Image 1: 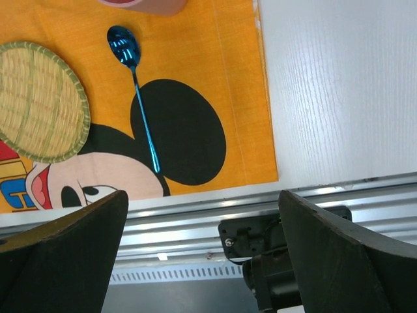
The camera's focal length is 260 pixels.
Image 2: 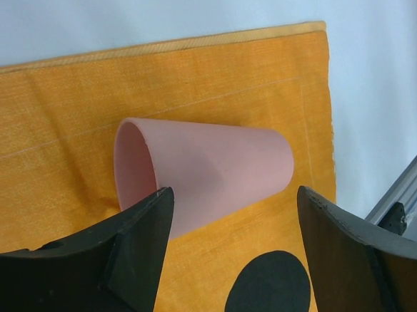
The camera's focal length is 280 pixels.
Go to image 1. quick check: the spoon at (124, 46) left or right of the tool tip Left.
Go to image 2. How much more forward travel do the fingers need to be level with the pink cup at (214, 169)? About 30 millimeters.
